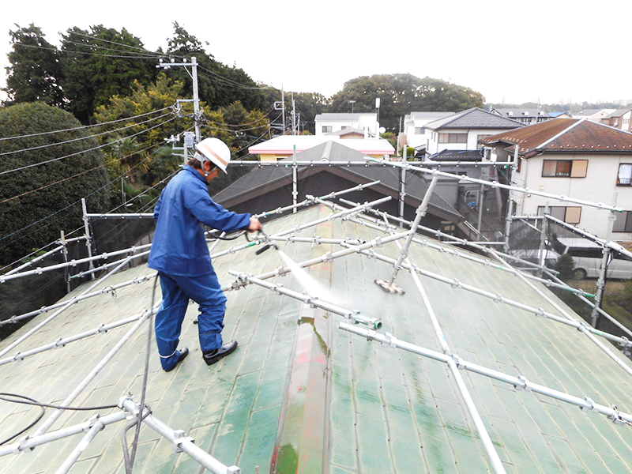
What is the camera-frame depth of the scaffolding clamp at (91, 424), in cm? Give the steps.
Edge pixels: (83, 430), (99, 414)
Physical size across the line of sight ≈ 11.9 cm
Size in pixels = √((99 - 83)² + (430 - 414)²) = 23 px
Focal length ≈ 420 px
Distance = focal length × physical size / size in pixels = 420 × 11.9 / 23 = 217.3 cm
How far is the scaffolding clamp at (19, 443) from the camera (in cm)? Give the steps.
Edge pixels: (15, 446), (36, 446)
Physical size across the line of sight ≈ 10.3 cm
Size in pixels = 36 - 15 = 21 px
Distance = focal length × physical size / size in pixels = 420 × 10.3 / 21 = 206.0 cm
